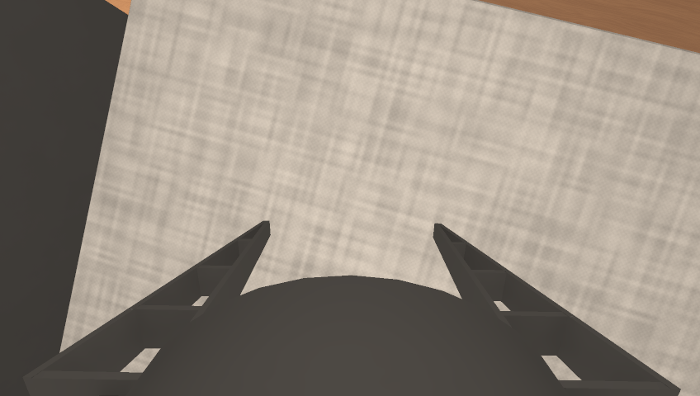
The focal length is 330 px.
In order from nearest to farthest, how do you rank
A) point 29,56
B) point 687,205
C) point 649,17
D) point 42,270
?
point 687,205 < point 29,56 < point 42,270 < point 649,17

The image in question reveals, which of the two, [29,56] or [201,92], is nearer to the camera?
[201,92]

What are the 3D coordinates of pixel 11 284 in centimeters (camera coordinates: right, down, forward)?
(-44.9, 11.4, 43.2)

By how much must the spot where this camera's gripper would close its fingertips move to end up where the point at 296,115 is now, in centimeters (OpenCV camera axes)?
(-3.5, -6.9, 4.1)

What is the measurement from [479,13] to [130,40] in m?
0.23

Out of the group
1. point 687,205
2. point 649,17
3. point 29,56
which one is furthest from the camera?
point 649,17

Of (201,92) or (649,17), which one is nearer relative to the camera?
(201,92)

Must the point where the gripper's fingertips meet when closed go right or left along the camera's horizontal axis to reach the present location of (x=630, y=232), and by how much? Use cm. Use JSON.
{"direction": "right", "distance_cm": 16.9}

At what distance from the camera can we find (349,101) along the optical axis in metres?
0.21

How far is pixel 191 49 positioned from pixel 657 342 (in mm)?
348

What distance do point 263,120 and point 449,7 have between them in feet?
0.44

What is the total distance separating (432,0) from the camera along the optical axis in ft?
0.65

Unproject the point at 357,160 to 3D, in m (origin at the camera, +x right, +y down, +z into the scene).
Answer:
(0.005, -0.024, 0.209)

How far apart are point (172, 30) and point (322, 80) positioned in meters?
0.10

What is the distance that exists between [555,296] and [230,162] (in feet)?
0.74

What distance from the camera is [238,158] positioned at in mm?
216

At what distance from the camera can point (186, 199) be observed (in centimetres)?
22.2

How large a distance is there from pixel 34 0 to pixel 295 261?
1.448 ft

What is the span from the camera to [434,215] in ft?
0.68

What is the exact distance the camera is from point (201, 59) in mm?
214

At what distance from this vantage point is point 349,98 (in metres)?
0.21

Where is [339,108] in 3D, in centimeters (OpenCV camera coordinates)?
(-0.7, -5.7, 20.8)

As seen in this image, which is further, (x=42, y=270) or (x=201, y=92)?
(x=42, y=270)

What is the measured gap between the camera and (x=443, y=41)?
19.9 centimetres

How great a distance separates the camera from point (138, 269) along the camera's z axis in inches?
9.00

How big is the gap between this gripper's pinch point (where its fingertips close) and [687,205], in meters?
0.20

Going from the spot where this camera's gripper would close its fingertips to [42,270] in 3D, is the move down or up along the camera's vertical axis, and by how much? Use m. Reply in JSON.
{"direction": "down", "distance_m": 0.088}
